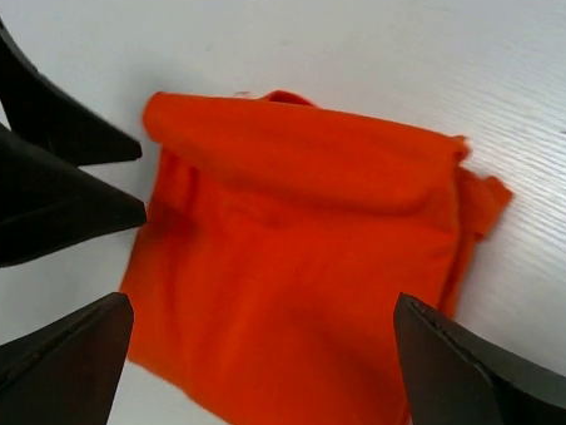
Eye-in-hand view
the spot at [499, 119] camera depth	0.27 m.
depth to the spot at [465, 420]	0.09 m.
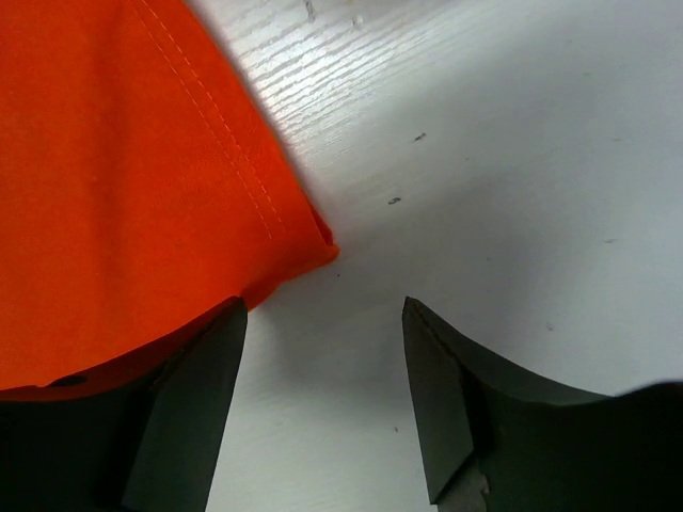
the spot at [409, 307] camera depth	0.14 m.
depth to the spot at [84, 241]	0.16 m.
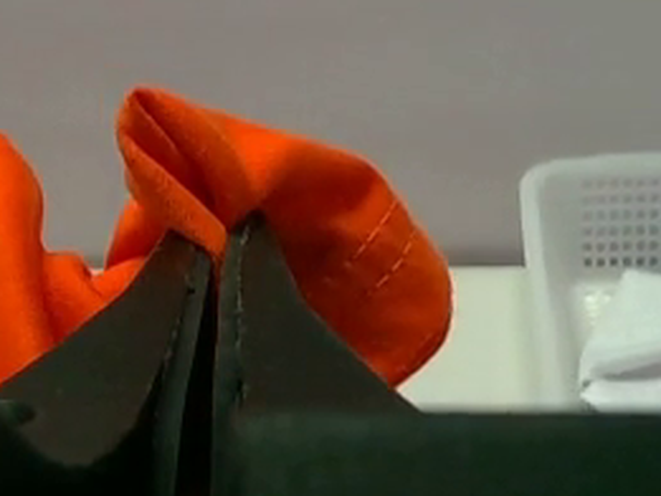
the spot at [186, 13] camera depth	0.75 m.
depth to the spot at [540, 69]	0.76 m.
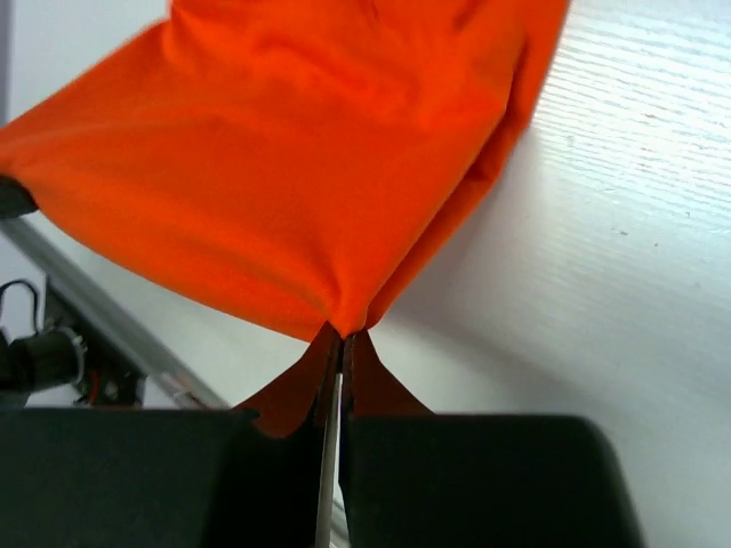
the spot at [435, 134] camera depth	0.22 m.
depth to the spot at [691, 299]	0.20 m.
